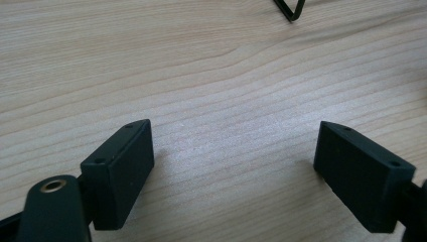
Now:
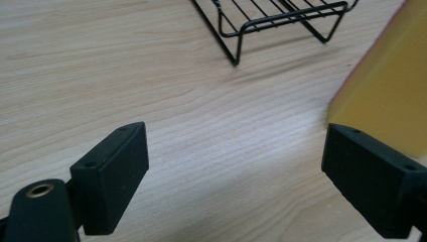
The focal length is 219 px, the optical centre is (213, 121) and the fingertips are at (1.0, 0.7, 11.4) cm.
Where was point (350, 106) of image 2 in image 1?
out of view
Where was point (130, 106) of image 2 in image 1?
[151, 67]
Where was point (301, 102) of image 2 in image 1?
[390, 73]
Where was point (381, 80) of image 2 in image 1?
out of view
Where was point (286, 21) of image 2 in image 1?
out of view
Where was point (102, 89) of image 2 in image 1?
[114, 43]
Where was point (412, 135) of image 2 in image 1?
out of view
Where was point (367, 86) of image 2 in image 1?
out of view
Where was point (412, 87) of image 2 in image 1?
out of view
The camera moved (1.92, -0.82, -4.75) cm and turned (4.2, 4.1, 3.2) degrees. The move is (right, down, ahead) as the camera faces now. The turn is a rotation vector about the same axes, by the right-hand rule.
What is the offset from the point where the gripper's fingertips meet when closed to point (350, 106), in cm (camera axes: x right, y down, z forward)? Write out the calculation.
Match in image 1: out of view, so can't triangulate
Estimated depth ≈ 14.5 cm
Right of the camera = (x − centre x) × depth / focal length = (350 − 213) × 14.5 / 219 = 9.1 cm
Down from the camera = (y − centre y) × depth / focal length = (106 − 121) × 14.5 / 219 = -1.0 cm
From the fingertips = (right, down, depth) − fingertips = (9.1, -1.0, 14.5) − (1.0, 0.7, 11.4) = (8.1, -1.7, 3.1) cm
Between the fingers? no
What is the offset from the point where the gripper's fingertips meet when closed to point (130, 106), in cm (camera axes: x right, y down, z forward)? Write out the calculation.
Match in image 1: (151, 67)
Lens distortion: small
Corrected for the turn = (151, 67) rotated by (-4.2, -4.1, -3.2) degrees = (132, 87)
Parallax in y = 87 − 106 = -19 px
Pixels from centre = 87 − 121 = -34 px
Depth = (focal length × move down − pixels from centre × move ahead) / parallax = (219 × (-0.82) − (-34) × (-4.75)) / (-19) = (-179.58 − 161.5) / (-19) = -341.08 / (-19) = 18.0 cm
Right of the camera = (x − centre x) × depth / focal length = (130 − 213) × 18.0 / 219 = -6.8 cm
Down from the camera = (y − centre y) × depth / focal length = (106 − 121) × 18.0 / 219 = -1.2 cm
From the fingertips = (right, down, depth) − fingertips = (-6.8, -1.2, 18.0) − (1.0, 0.7, 11.4) = (-7.8, -1.9, 6.6) cm
Between the fingers? no
